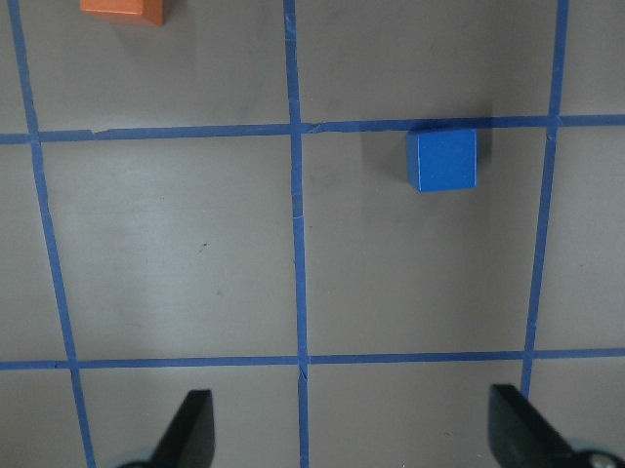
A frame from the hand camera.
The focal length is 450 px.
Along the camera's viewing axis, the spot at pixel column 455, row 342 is 47.6 cm out.
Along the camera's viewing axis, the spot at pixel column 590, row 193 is 43.4 cm out.
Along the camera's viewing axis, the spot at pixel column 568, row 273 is 45.5 cm out.
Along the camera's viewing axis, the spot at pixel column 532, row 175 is 43.0 cm out.
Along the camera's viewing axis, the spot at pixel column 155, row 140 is 42.5 cm out.
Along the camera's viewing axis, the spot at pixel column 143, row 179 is 43.4 cm out.
